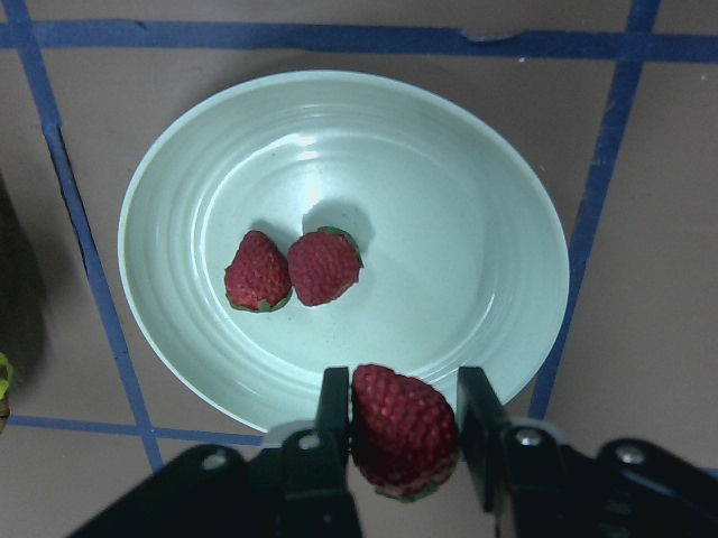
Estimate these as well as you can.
Nearer to camera: the surface at x=88, y=145, or the surface at x=564, y=339?
A) the surface at x=564, y=339
B) the surface at x=88, y=145
B
Which has more distance from the camera: the surface at x=589, y=76 or the surface at x=309, y=463?
A) the surface at x=589, y=76
B) the surface at x=309, y=463
A
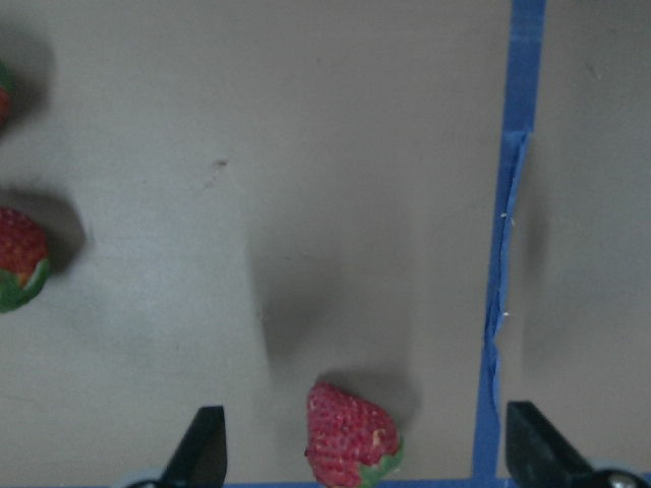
Nearer to camera: the surface at x=587, y=278, or the surface at x=622, y=23?
A) the surface at x=587, y=278
B) the surface at x=622, y=23
B
